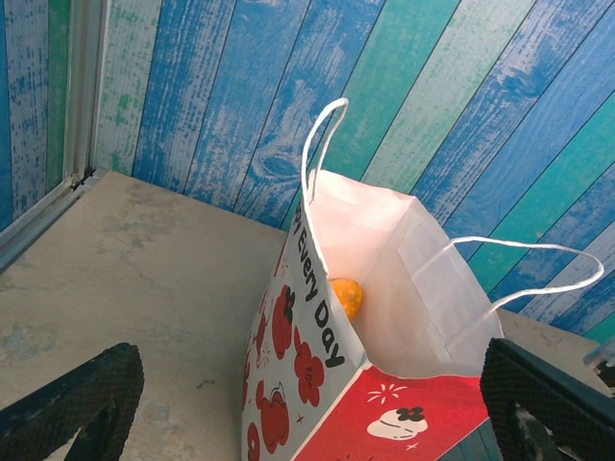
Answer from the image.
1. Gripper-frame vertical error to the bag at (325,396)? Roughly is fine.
down: 5 in
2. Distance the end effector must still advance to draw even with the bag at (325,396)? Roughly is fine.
3 in
